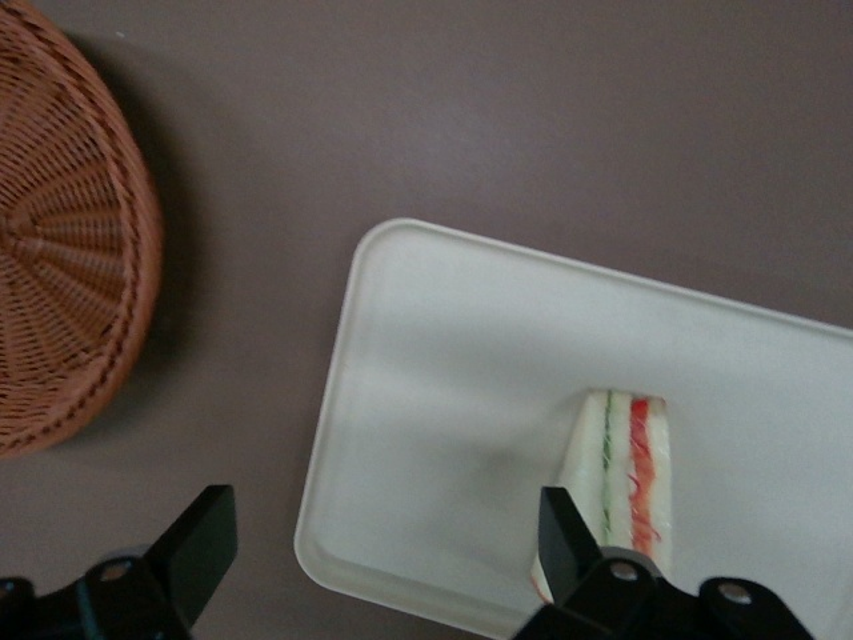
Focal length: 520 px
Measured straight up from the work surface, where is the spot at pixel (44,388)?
2.0 cm
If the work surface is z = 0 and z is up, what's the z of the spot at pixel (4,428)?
4.3 cm
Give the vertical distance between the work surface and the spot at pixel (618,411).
1.7 cm
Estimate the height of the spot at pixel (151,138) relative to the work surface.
0.0 cm
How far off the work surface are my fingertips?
17.9 cm
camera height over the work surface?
32.8 cm
